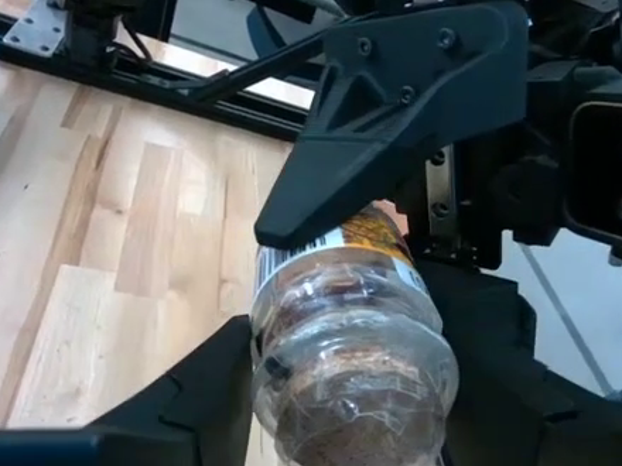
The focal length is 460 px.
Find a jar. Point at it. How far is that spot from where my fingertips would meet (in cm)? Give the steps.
Where the fingertips would meet: pixel (340, 333), depth ≈ 11.0 cm
Jar: pixel (352, 369), depth ≈ 7.4 cm
Forward = object depth - fingertip depth = 7.4 - 11.0 = -3.6 cm
Right of the fingertips ≈ -0.1 cm
Down from the fingertips ≈ 0.0 cm
Total distance = √(forward² + right² + down²) = √((-3.6)² + (-0.1)² + 0.0²) = 3.6 cm
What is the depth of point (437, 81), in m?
0.113
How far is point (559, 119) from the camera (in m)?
0.138
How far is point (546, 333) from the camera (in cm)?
196.7
